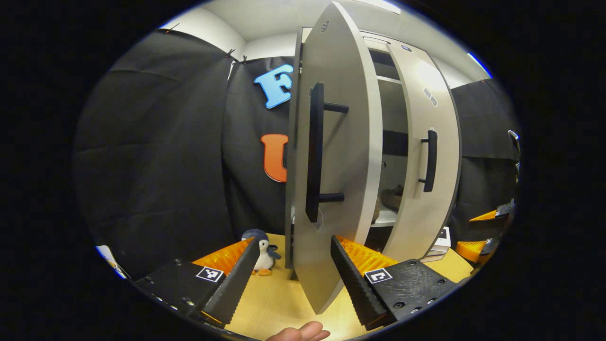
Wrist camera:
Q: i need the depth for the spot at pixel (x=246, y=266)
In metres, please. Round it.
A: 0.09 metres
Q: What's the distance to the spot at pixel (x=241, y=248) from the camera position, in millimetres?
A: 104 millimetres
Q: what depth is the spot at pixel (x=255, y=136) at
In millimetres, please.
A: 662 millimetres
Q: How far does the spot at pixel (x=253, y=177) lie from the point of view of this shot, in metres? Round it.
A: 0.68 metres
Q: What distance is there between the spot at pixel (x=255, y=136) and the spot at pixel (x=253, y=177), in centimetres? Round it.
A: 22 centimetres
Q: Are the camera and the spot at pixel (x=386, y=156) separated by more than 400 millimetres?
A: yes
